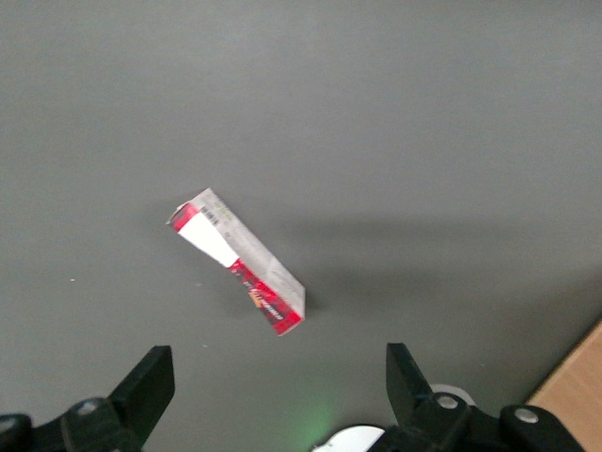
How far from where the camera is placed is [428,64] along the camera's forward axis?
1.562ft

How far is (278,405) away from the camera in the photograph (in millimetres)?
650

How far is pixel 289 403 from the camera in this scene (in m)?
0.648

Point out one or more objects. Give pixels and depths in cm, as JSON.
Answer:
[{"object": "red cookie box", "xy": [240, 264], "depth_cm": 45.6}]

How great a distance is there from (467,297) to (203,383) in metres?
0.471

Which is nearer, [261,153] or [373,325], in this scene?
[261,153]

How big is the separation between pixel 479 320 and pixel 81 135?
667mm

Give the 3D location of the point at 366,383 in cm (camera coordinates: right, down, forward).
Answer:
(10.9, 26.5, 63.1)

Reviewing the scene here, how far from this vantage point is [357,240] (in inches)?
21.72

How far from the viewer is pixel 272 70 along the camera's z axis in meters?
0.483

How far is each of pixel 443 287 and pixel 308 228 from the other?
9.15 inches

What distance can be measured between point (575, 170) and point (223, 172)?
0.500m

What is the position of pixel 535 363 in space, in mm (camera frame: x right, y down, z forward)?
(390, 222, 610)

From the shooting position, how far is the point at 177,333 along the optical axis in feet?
2.004

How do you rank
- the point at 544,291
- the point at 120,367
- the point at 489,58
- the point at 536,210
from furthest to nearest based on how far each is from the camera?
the point at 120,367 > the point at 544,291 > the point at 536,210 > the point at 489,58

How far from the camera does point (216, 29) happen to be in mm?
471

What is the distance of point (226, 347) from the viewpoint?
61.7 centimetres

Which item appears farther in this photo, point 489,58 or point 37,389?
point 37,389
